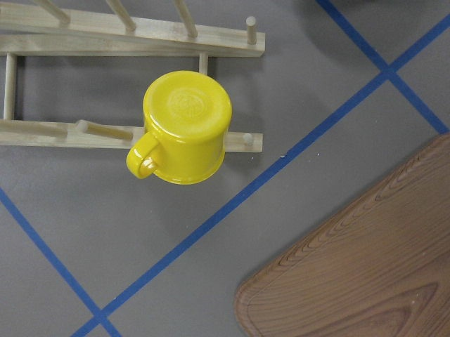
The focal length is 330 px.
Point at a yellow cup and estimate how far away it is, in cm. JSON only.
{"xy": [180, 149], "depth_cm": 23.9}
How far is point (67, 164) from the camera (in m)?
0.356
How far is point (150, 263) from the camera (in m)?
0.348
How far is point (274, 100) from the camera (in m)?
0.338
